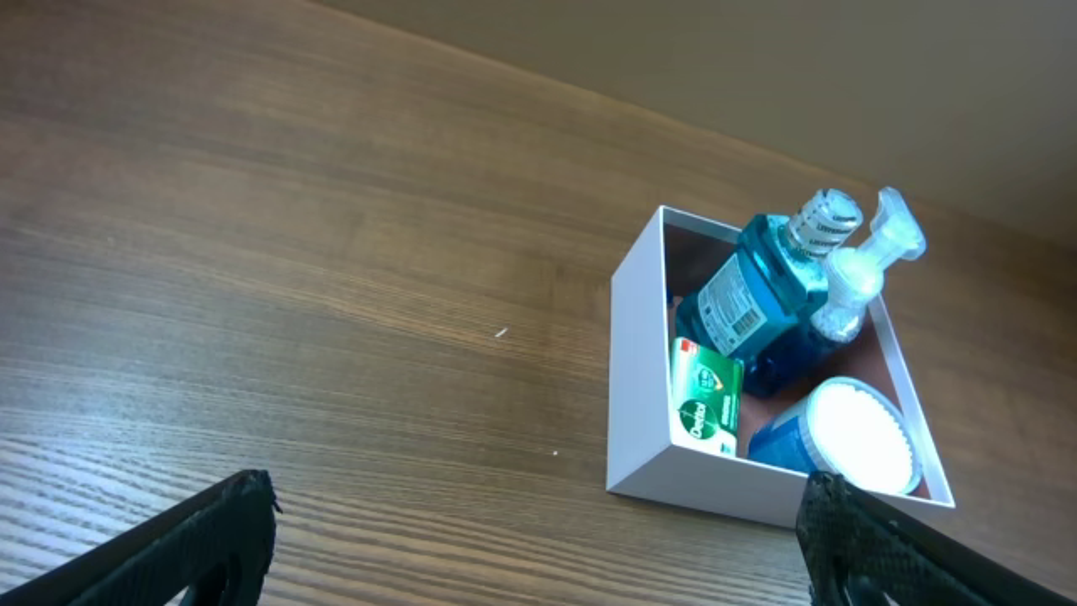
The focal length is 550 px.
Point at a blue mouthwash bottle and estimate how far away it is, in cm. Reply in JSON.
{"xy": [764, 292], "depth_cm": 36.5}
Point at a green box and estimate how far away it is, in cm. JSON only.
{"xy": [704, 372], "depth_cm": 37.9}
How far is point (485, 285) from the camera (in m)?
0.434
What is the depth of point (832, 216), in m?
0.316
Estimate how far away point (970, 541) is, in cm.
43.2
